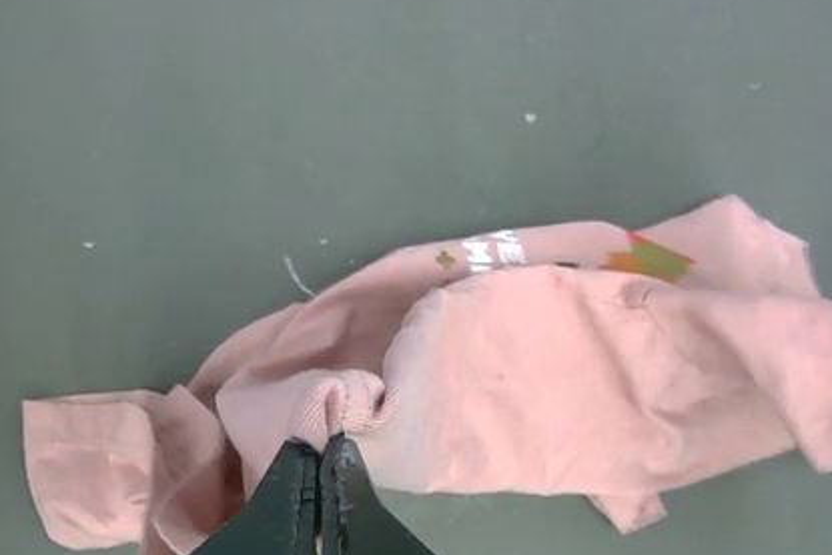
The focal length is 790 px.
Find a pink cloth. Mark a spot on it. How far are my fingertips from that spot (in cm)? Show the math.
Where the fingertips would meet: at (319, 456), depth ≈ 14.9 cm
Pink cloth: at (606, 363), depth ≈ 43.6 cm
Forward = object depth − fingertip depth = 43.6 − 14.9 = 28.7 cm
Right of the fingertips ≈ 16.2 cm
Down from the fingertips ≈ -1.5 cm
Distance = √(forward² + right² + down²) = √(28.7² + 16.2² + (-1.5)²) = 33.0 cm
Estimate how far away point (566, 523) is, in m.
0.470
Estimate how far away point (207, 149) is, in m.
0.443
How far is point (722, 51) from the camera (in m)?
0.522
